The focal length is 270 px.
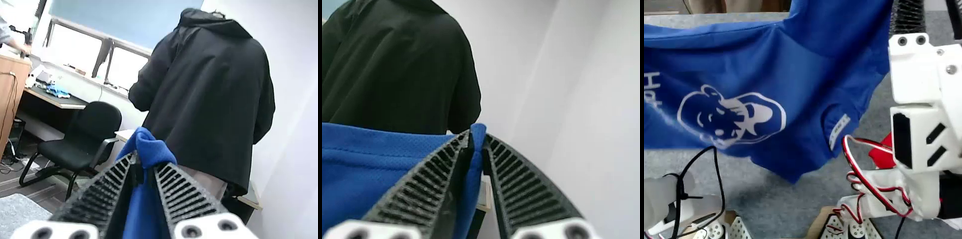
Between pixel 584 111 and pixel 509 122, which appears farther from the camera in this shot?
pixel 509 122

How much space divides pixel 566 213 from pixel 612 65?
114.4cm

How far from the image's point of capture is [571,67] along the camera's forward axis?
1.339m

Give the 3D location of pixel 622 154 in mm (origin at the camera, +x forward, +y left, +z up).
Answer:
(864, -446, -109)

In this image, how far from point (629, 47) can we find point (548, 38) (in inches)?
19.35

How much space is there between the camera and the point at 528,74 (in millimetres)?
1479

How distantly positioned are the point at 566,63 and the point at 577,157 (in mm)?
505

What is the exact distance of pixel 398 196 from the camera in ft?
0.308

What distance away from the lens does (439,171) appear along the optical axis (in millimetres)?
108

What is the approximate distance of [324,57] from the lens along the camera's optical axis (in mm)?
697

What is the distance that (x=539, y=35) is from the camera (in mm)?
1476

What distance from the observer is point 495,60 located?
1482 millimetres

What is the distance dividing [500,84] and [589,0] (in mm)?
611

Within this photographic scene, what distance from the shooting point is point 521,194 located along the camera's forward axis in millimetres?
96

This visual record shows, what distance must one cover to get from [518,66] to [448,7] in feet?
1.642

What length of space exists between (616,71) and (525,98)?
504 mm

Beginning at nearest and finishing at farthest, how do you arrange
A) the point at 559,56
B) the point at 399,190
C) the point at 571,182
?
1. the point at 399,190
2. the point at 571,182
3. the point at 559,56

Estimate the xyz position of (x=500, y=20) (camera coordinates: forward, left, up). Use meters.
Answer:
(1.479, -0.104, 0.543)

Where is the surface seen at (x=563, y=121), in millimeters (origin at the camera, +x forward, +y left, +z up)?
(1310, -398, -10)

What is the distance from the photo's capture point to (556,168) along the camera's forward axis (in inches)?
47.71

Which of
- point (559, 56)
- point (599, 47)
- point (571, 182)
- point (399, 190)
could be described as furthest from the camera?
point (559, 56)

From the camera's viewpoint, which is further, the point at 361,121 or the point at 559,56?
the point at 559,56

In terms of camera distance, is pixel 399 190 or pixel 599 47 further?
pixel 599 47
